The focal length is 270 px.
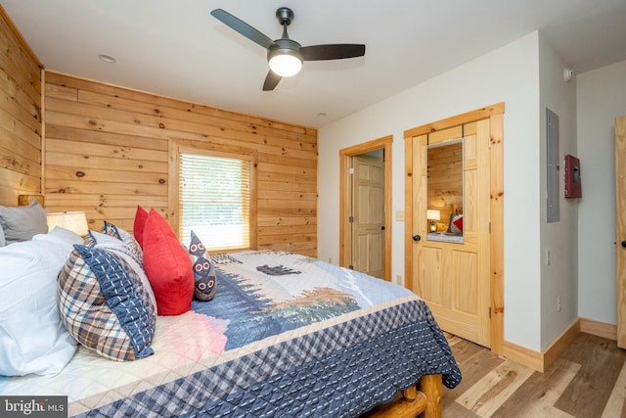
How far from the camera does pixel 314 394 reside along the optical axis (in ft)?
3.62

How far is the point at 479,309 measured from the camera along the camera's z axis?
2471mm

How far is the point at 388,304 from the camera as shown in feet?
4.75

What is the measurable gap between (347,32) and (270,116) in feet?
6.78

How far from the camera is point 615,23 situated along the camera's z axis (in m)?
2.02

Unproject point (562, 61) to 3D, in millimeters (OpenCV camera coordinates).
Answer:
(2294, -1356, 2482)

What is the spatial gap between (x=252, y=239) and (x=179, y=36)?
8.37ft

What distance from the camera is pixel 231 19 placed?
158cm

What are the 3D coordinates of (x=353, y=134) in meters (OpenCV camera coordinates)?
(0.59, -1.08, 3.92)

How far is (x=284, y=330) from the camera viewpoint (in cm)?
113

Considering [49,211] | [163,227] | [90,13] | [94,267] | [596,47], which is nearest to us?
[94,267]

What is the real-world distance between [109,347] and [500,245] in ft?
8.83

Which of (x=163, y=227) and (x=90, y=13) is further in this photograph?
(x=90, y=13)

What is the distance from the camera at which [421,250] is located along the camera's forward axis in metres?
2.99

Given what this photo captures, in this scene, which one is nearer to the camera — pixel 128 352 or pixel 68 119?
pixel 128 352

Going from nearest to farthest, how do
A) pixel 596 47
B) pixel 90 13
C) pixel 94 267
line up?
pixel 94 267 < pixel 90 13 < pixel 596 47

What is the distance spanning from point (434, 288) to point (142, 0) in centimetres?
346

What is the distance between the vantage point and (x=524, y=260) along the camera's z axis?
2.19 meters

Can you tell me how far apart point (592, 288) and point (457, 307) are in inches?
54.5

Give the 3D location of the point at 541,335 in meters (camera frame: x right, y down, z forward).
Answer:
(1.78, 0.98, 2.11)

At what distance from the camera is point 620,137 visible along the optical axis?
2393mm

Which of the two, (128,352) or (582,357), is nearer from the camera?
(128,352)

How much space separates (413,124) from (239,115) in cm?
236
